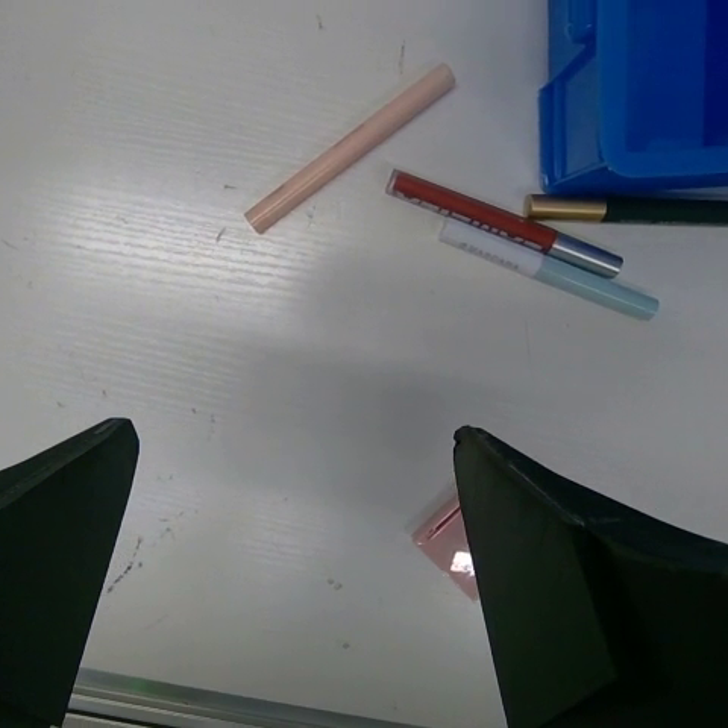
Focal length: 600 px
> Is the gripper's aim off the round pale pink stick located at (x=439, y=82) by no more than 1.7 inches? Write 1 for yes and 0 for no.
0
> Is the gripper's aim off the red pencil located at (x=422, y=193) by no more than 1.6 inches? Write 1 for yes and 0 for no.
0
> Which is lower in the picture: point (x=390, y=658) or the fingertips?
Point (x=390, y=658) is lower in the picture.
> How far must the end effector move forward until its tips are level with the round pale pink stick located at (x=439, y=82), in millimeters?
Something like 229 millimeters.
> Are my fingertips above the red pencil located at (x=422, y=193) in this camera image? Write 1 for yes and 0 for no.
0.
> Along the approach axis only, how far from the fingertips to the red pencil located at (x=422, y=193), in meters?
0.187 meters more.
